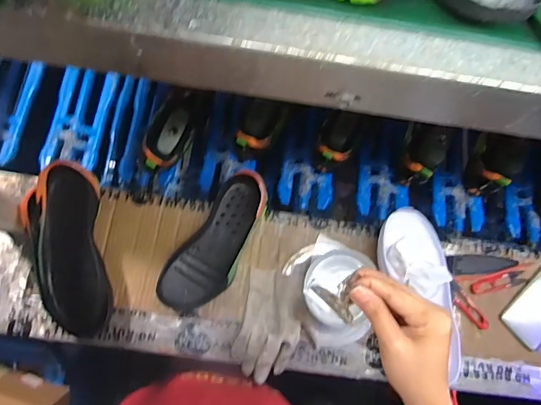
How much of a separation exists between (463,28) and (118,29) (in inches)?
11.19

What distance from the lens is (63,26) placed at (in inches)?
12.90

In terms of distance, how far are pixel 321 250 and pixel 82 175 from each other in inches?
14.59

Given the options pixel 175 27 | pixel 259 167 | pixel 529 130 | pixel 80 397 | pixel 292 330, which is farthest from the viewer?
pixel 80 397

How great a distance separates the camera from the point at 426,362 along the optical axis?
0.34 meters

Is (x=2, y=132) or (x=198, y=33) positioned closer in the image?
(x=198, y=33)

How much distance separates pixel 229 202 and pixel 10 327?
36.9cm

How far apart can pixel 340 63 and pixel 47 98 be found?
2.226 ft

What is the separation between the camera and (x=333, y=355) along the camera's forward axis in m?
0.63

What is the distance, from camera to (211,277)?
62.7 centimetres

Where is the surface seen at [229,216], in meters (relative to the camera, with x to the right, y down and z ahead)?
(-0.065, 0.022, 0.650)

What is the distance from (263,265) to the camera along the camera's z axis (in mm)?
654

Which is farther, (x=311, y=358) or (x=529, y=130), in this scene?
(x=311, y=358)

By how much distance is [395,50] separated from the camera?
1.117 feet

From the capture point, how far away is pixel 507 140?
0.69 m

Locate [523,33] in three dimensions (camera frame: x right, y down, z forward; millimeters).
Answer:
(215, -144, 355)

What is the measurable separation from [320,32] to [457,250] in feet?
1.62

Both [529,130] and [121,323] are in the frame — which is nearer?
[529,130]

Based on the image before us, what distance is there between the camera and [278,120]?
0.70 meters

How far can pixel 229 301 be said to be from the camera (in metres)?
0.64

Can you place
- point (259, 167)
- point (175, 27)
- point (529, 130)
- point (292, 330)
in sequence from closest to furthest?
point (175, 27) → point (529, 130) → point (292, 330) → point (259, 167)

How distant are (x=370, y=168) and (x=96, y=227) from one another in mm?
482

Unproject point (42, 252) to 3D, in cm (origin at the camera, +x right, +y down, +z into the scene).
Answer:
(-32.2, 7.0, 59.0)
